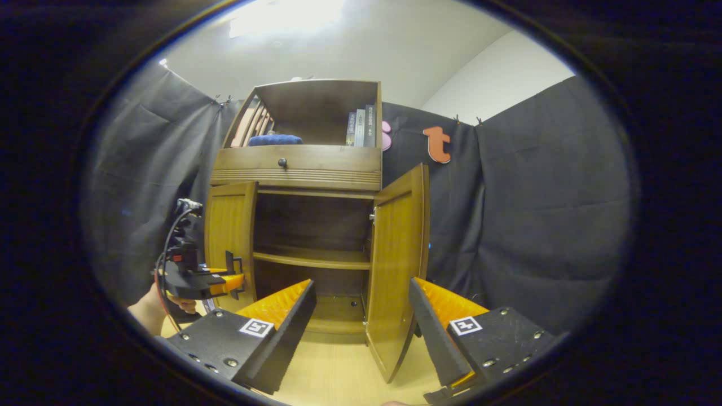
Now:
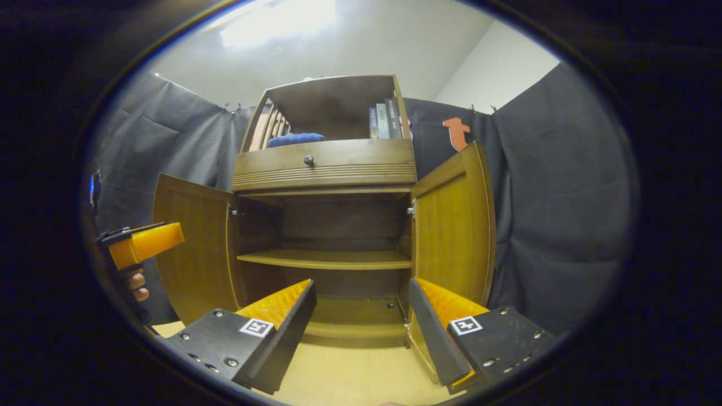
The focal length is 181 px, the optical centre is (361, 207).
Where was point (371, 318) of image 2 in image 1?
[334, 315]
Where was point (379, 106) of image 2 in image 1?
[359, 112]
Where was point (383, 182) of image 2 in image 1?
[348, 188]
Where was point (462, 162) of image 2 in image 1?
[411, 180]
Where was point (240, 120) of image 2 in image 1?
[227, 112]
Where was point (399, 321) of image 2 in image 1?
[359, 319]
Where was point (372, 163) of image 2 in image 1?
[341, 169]
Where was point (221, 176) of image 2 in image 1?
[203, 168]
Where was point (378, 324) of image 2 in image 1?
[340, 321]
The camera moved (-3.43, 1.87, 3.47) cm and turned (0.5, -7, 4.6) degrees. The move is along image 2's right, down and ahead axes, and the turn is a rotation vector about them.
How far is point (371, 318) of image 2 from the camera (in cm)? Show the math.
In image 1: (334, 315)
Lens distortion: too large to triangulate
Depth: about 56.5 cm
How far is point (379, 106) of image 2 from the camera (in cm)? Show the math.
In image 1: (359, 112)
Lens distortion: too large to triangulate
Depth: about 63.4 cm
